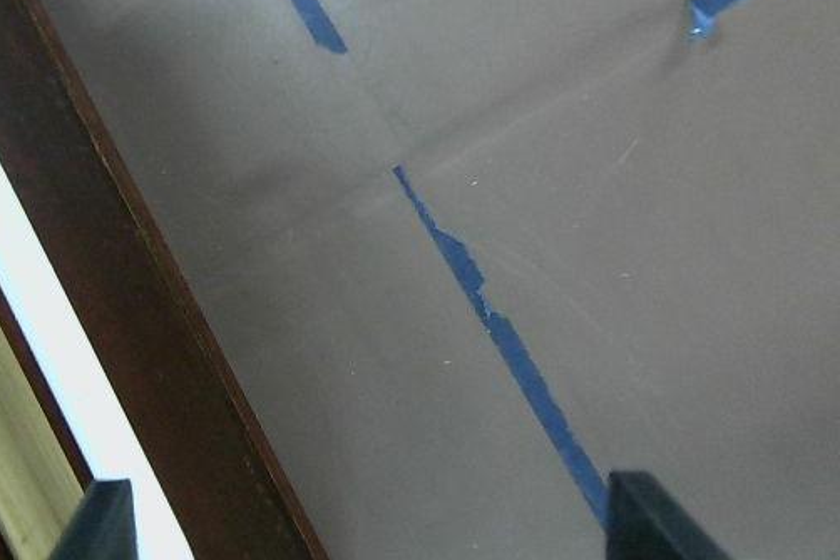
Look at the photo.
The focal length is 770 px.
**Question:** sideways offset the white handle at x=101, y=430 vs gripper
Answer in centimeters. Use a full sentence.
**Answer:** The side offset from the fingertips to the white handle at x=101, y=430 works out to 6.2cm left.

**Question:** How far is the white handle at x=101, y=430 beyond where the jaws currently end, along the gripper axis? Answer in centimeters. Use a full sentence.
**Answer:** Ignoring sideways offset, the white handle at x=101, y=430 is ahead of the fingertips along the tool axis by 2.9cm.

